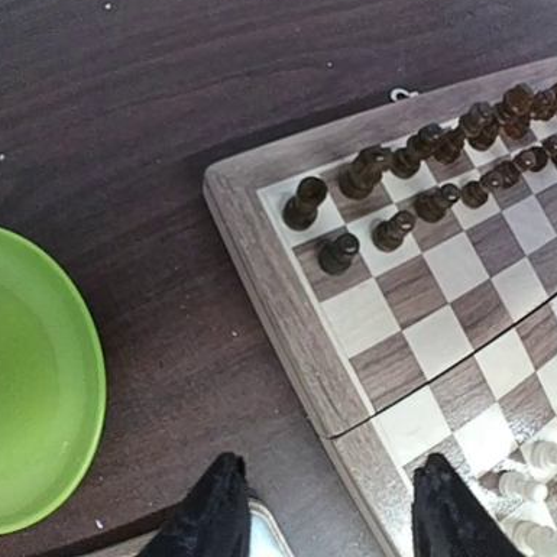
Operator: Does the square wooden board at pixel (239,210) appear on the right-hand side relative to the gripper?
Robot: no
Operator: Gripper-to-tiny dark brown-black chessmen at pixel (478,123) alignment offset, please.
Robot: 7.4 centimetres right; 3.5 centimetres up
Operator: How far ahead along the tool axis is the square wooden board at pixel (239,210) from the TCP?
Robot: 15.0 centimetres
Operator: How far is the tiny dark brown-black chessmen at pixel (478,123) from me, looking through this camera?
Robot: 23.7 centimetres
